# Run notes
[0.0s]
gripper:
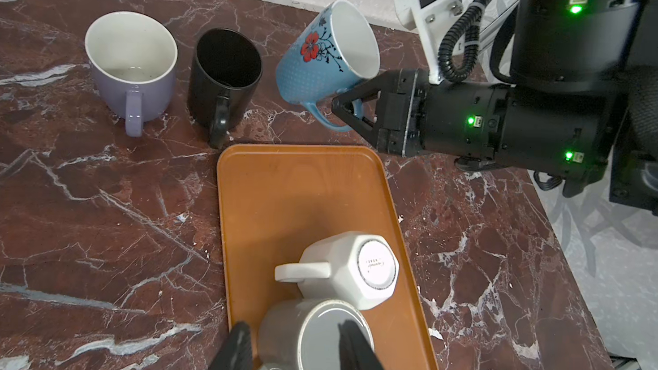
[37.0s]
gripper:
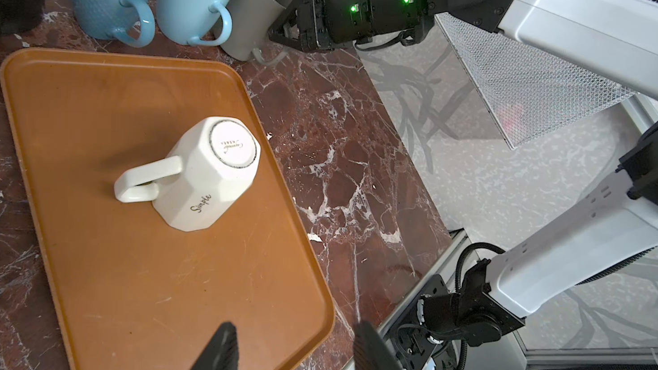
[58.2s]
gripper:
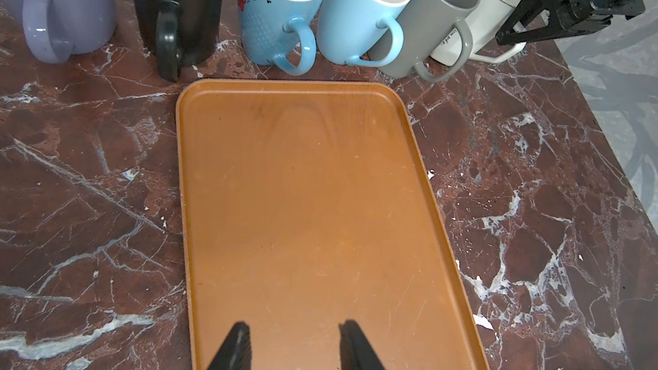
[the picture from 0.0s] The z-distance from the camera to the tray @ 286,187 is four hundred twenty-five millimetres.
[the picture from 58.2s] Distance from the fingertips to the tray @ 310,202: two hundred sixteen millimetres.
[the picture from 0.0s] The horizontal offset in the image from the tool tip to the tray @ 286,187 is eight millimetres to the left.
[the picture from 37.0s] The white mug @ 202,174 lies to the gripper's left.
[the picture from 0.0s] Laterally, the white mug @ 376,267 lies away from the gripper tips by eighty-five millimetres to the right.
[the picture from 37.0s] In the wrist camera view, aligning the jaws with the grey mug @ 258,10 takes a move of forty-five millimetres to the left and eighty-two millimetres up.
